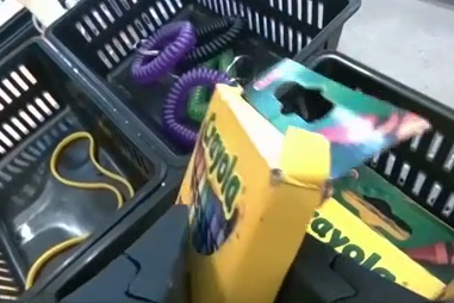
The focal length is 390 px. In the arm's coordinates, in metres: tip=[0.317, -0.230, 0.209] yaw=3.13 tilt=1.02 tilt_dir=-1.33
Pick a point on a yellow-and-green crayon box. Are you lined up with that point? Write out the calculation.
Yellow-and-green crayon box: at (238, 187)
Spot straight below the gripper: (226, 225)
Error right in the image ≈ 0.013 m
Error up in the image ≈ -0.010 m, ignoring height (the point only appears above the landing spot because of the viewpoint)
Image right, in the arm's axes = (cos(yaw), sin(yaw)) = (cos(3.13), sin(3.13)) = (-1.000, 0.012)
Image up, in the arm's axes = (-sin(yaw), cos(yaw)) = (-0.012, -1.000)
Move = error right · image right + error up · image up = 0.013 · (-1.000, 0.012) + (-0.010) · (-0.012, -1.000) = (-0.013, 0.010) m
Target = tip + move = (0.317, -0.230) + (-0.013, 0.010) = (0.304, -0.220) m
Length of the move = √((-0.013)² + 0.010²) = 0.016 m
Lined up (within 0.02 m)? 0.016 < 0.02, so yes
